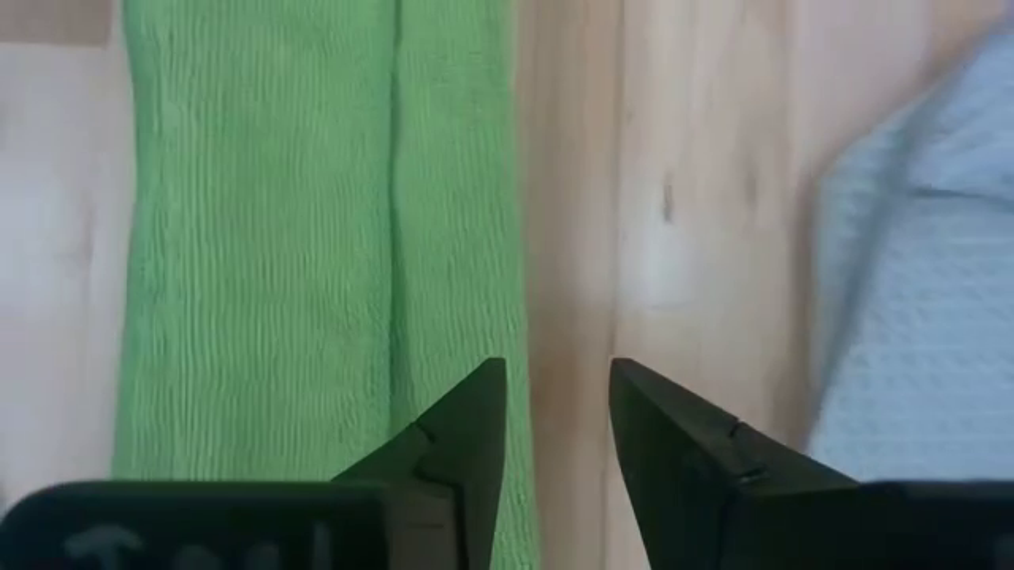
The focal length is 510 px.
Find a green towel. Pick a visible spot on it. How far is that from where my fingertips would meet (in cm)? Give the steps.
Where the fingertips would meet: at (558, 374), depth ≈ 10.9 cm
Green towel: at (325, 292), depth ≈ 15.0 cm
Ahead = object depth - fingertip depth = 15.0 - 10.9 = 4.1 cm
Right of the fingertips ≈ -6.4 cm
Down from the fingertips ≈ -1.7 cm
Total distance = √(ahead² + right² + down²) = √(4.1² + (-6.4)² + (-1.7)²) = 7.8 cm
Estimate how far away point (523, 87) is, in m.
0.16
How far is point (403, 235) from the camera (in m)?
0.15
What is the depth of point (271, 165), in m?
0.15
